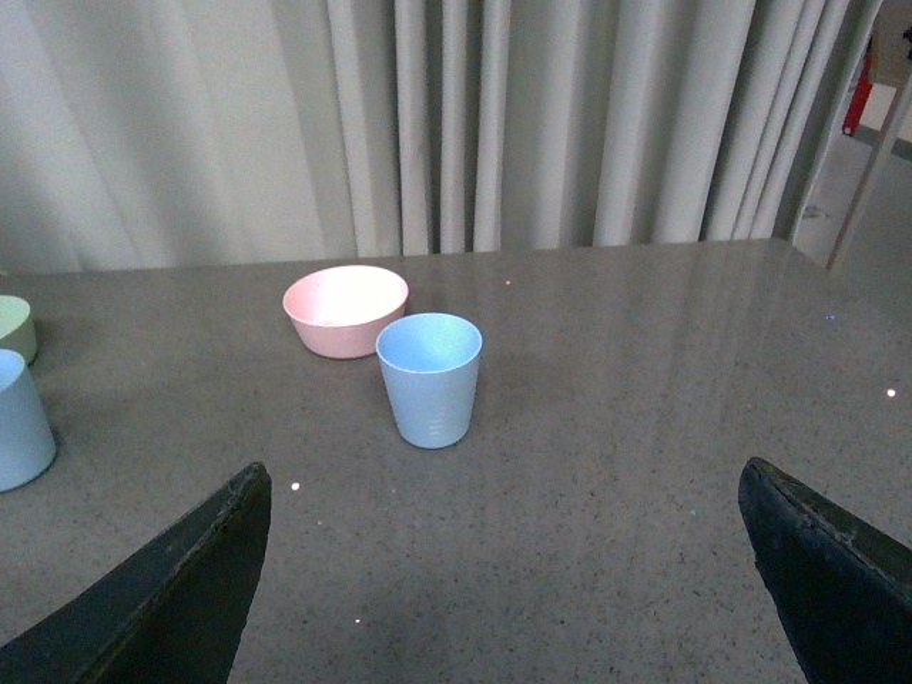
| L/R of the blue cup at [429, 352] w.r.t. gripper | left |
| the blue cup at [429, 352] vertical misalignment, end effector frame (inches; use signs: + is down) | 6.2 |
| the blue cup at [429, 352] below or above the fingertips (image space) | above |
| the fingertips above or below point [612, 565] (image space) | above |
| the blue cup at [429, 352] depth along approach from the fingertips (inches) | 12.3 |
